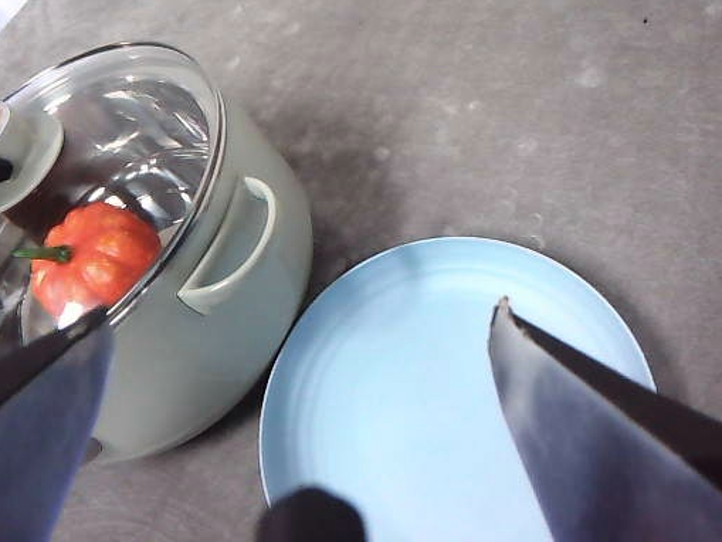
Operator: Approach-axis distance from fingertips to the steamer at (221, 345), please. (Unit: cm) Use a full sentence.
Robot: The axial distance from the jaws to the steamer at (221, 345) is 17.4 cm.
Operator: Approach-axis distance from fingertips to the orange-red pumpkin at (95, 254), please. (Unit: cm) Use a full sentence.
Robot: The axial distance from the jaws to the orange-red pumpkin at (95, 254) is 22.4 cm.
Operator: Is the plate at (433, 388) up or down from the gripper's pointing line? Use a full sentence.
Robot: To aim directly at the plate at (433, 388), the end effector must shift, in its own frame, down.
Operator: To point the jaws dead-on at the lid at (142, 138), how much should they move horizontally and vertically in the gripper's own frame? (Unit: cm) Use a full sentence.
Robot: The alignment correction needed for the lid at (142, 138) in the gripper's own frame is 11.3 cm left and 5.2 cm down.
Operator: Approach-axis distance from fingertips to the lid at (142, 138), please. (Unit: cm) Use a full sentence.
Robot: The axial distance from the jaws to the lid at (142, 138) is 32.6 cm.
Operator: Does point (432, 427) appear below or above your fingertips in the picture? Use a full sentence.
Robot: Point (432, 427) appears below the fingertips in the picture.
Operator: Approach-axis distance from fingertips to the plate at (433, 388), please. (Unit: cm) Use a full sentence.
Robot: The axial distance from the jaws to the plate at (433, 388) is 17.6 cm.
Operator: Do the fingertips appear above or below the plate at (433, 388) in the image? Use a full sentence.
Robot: The fingertips appear above the plate at (433, 388) in the image.
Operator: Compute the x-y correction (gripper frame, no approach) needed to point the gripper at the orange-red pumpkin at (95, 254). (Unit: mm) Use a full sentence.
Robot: The alignment correction needed for the orange-red pumpkin at (95, 254) in gripper coordinates is 120 mm left and 94 mm down.
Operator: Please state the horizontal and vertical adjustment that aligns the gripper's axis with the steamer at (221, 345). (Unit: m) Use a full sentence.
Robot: To center the steamer at (221, 345) on the tool axis, the gripper moves 0.042 m left and 0.123 m down.
